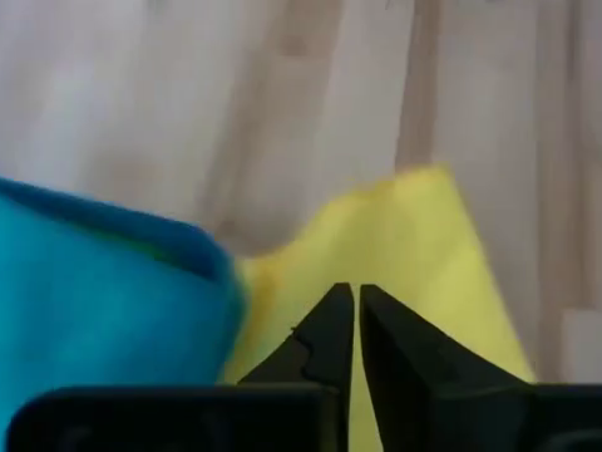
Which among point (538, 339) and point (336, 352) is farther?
point (538, 339)

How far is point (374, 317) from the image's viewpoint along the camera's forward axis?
3.31 inches

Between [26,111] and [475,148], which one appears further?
[26,111]

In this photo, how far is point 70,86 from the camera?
0.244m

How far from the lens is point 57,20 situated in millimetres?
262

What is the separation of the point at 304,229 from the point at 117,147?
0.380 ft

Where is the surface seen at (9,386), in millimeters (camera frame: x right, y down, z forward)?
(-101, 56, 143)

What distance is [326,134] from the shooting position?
211 millimetres

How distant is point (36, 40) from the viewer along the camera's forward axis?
259 millimetres

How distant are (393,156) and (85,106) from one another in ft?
0.581

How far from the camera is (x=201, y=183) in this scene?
0.213m

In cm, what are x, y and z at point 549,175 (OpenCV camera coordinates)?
(11.9, -2.4, 18.8)

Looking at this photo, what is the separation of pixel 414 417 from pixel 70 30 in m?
0.295

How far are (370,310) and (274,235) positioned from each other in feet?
0.382

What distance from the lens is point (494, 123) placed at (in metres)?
0.200

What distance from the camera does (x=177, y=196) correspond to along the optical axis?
213 mm

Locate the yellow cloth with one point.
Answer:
(417,251)

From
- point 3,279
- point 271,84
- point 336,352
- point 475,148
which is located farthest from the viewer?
point 271,84
